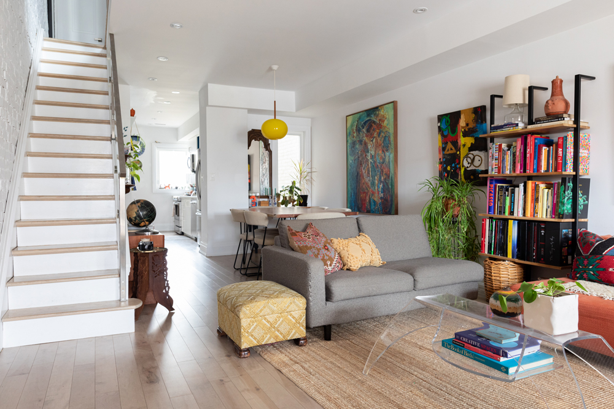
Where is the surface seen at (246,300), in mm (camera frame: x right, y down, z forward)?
(-391, 619, 2781)

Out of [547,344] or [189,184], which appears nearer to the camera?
[547,344]

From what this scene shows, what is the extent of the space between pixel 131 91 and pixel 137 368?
5.79m

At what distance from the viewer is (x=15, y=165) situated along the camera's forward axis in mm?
3717

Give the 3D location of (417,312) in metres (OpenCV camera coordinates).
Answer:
(0.95, 0.92, 3.68)

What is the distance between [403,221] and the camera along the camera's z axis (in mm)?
4086

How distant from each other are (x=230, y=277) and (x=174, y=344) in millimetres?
2242

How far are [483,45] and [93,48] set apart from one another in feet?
15.6

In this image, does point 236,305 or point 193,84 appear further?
point 193,84

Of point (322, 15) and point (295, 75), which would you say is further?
point (295, 75)

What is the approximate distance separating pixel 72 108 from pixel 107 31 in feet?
2.99

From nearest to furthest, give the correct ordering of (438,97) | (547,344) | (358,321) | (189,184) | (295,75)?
(547,344), (358,321), (438,97), (295,75), (189,184)

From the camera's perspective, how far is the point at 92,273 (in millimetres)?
3422

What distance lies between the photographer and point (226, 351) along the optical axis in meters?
2.86

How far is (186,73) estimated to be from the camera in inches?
239

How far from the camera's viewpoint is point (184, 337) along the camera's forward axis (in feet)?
10.3

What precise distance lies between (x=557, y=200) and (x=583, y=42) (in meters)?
1.33

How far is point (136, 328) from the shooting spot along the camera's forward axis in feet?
10.9

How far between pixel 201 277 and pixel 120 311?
2.06 metres

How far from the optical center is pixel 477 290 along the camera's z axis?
3717 millimetres

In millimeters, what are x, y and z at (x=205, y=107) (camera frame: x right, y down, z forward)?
(-1618, -1545, 6855)

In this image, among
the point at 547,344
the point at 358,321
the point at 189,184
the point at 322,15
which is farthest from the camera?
the point at 189,184

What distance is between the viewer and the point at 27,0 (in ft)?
14.8
